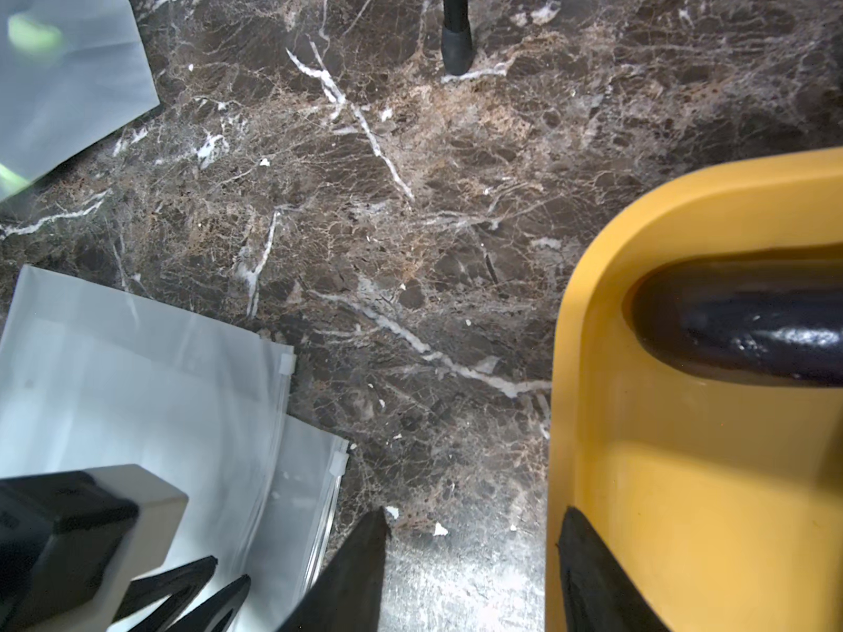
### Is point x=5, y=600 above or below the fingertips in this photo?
Below

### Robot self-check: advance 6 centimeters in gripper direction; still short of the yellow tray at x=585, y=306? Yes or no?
No

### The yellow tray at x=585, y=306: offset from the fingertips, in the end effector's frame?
Right by 1.4 inches, then up by 1.7 inches, then forward by 1.5 inches

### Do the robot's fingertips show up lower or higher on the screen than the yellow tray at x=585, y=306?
Lower

